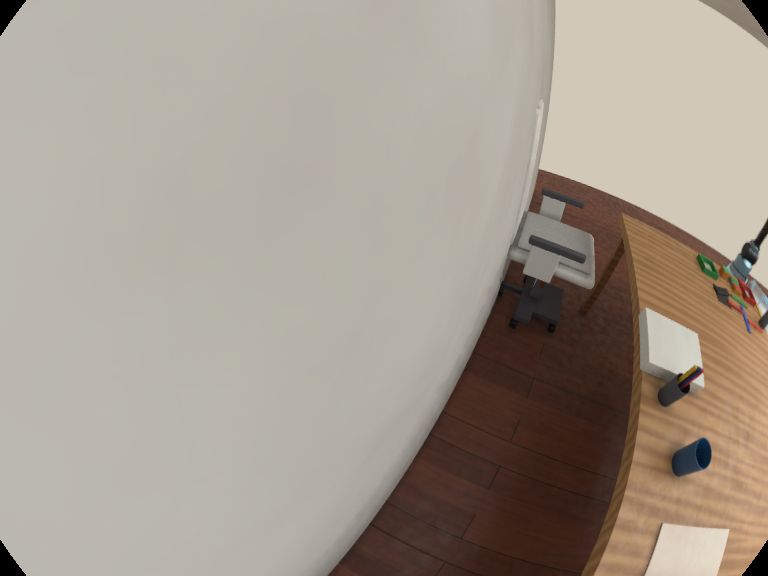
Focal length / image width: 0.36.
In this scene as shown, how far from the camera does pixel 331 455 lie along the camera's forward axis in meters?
0.20

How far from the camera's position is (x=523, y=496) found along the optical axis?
2.948 ft

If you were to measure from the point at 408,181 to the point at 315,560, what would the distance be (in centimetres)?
66.1

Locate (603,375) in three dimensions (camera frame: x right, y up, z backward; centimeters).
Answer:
(130.4, -52.0, -122.4)

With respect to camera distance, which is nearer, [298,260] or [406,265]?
[298,260]

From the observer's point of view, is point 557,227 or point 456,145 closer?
point 456,145

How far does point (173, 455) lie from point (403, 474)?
49.62 inches

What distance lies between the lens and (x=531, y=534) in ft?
2.49

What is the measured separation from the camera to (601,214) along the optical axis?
7.663 ft

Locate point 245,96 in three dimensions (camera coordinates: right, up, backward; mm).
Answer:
(-37, 52, -56)

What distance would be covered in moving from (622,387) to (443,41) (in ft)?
6.16

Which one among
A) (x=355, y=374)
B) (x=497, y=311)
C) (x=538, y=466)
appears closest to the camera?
(x=355, y=374)

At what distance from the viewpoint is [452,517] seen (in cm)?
89.1

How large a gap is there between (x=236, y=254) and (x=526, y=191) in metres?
1.31

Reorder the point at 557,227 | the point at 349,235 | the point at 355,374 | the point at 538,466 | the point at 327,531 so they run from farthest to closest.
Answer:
the point at 557,227
the point at 538,466
the point at 327,531
the point at 355,374
the point at 349,235

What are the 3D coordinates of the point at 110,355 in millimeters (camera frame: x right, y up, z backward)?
(-71, -18, -45)

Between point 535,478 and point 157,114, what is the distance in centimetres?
150.8

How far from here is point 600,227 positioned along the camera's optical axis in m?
2.17

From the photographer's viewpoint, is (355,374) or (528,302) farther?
(528,302)

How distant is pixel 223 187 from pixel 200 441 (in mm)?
93

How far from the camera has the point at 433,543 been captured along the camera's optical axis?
815 millimetres

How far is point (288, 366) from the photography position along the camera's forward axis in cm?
11.6

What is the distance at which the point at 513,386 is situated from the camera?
1293 millimetres
